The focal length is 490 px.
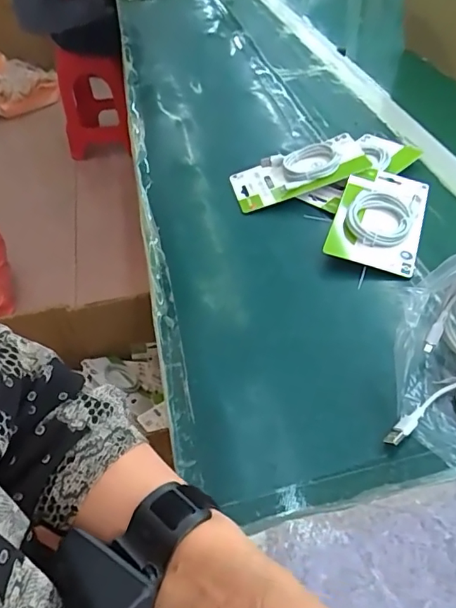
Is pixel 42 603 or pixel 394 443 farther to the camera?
pixel 394 443

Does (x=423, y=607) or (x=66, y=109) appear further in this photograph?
(x=66, y=109)

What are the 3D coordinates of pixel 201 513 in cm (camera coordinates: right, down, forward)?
(-1.6, 12.3, 28.9)

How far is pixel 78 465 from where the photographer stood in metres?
0.314

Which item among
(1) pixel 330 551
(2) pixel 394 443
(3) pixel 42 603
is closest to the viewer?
(3) pixel 42 603

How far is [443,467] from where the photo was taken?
374mm

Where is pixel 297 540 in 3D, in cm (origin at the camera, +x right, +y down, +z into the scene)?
(4.9, 16.7, 34.5)

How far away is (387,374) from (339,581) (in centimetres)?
19.4

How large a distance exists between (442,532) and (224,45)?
1324mm

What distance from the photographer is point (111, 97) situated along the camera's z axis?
236.5 cm

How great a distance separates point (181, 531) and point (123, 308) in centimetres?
81.4

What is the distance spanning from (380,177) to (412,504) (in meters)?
0.428

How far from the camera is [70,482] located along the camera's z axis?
312 mm

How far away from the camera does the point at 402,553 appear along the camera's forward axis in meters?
0.335

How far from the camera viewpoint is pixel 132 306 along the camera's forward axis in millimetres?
1054

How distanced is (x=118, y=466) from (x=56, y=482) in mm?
41

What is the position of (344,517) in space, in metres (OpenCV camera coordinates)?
(0.085, 0.155, 0.355)

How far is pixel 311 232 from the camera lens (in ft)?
2.024

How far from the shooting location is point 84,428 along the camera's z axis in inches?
12.83

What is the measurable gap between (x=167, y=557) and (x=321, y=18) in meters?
2.055

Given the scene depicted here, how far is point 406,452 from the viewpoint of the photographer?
38.7 centimetres

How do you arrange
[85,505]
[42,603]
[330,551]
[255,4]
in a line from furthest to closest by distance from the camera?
[255,4] → [330,551] → [85,505] → [42,603]

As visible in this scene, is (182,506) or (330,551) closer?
(182,506)
